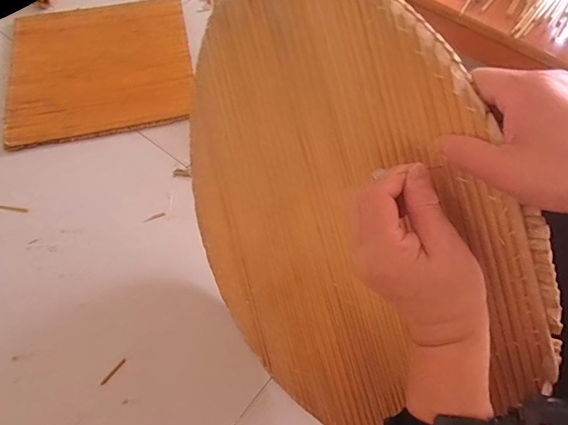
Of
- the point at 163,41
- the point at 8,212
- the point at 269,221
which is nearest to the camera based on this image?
the point at 269,221

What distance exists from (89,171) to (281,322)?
0.555 meters

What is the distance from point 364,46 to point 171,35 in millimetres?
907

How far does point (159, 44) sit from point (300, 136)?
811 millimetres

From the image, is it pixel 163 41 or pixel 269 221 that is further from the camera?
pixel 163 41

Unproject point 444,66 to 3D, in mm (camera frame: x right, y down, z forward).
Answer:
(103, -94, 267)

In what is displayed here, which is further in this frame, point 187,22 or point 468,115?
point 187,22

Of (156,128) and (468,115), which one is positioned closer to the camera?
(468,115)

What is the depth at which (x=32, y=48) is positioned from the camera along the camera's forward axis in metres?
1.084

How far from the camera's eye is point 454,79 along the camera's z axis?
0.870 ft

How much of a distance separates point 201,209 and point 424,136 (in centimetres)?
50.5

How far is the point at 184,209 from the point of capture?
2.810 feet

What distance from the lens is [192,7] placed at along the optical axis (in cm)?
113.6

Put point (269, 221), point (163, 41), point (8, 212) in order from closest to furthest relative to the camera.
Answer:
1. point (269, 221)
2. point (8, 212)
3. point (163, 41)

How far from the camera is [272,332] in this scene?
63.3 cm

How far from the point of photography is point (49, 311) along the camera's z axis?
786mm

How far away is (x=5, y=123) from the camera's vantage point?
96.5 centimetres

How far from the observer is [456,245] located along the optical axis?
253mm

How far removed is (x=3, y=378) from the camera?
2.338 feet

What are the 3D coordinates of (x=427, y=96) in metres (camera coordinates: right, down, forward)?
(0.099, -0.080, 0.285)

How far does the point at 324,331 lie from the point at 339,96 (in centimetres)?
29.3

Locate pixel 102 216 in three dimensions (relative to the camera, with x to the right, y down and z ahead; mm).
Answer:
(-362, 8, 862)

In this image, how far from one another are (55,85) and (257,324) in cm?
78.3
